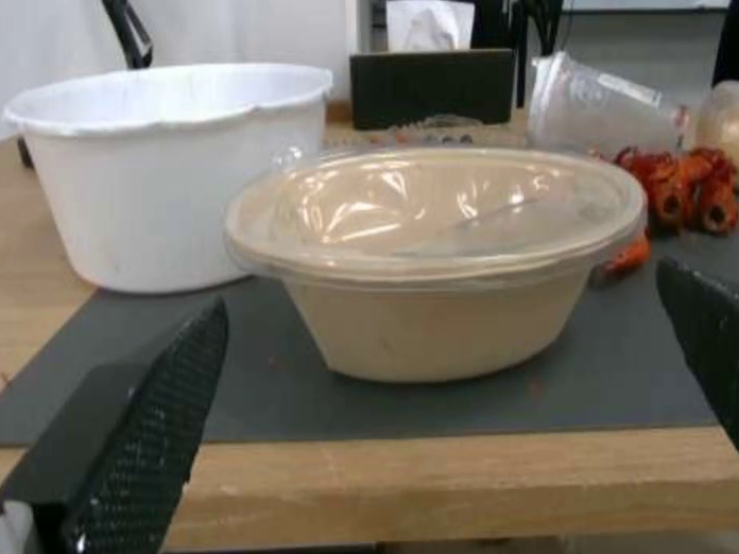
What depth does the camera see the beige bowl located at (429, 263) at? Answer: 0.193 metres
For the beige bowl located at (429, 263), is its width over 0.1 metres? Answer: Yes
